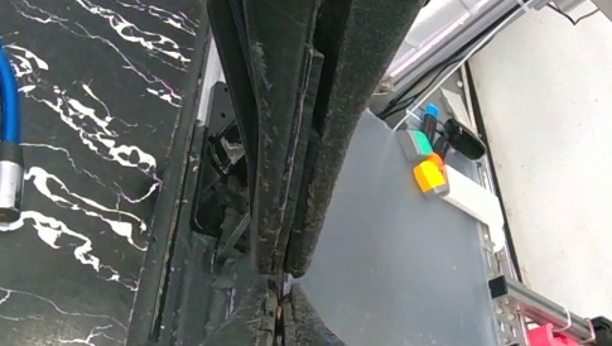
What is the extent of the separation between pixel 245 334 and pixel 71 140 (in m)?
0.419

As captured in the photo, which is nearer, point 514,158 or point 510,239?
point 510,239

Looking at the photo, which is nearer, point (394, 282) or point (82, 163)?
point (82, 163)

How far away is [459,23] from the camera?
754 mm

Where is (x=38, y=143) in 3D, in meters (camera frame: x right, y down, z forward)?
(-0.220, -0.024, 0.442)

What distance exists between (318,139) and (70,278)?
35.2 centimetres

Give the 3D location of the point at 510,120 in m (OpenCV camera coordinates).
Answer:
(1.128, -0.283, 3.090)

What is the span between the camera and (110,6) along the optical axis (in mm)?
583

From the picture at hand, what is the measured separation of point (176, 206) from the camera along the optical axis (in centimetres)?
50.1

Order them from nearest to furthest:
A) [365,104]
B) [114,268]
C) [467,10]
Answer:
[365,104], [114,268], [467,10]

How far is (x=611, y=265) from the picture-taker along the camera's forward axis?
2289mm

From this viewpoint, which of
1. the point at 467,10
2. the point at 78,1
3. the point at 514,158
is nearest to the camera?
the point at 78,1

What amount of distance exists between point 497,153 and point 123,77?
9.200ft

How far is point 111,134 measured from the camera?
498 millimetres

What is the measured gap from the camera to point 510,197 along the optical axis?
285.6 cm

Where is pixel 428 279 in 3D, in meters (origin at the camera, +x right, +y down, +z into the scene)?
(0.161, 0.141, 0.716)

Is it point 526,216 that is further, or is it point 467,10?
point 526,216

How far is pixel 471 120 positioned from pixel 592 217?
97.5cm

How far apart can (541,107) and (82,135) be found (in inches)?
113.48

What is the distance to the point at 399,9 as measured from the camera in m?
0.101

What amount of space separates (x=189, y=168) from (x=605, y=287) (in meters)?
2.252

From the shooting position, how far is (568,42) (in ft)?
9.883

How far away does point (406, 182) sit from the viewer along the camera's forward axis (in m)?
0.807
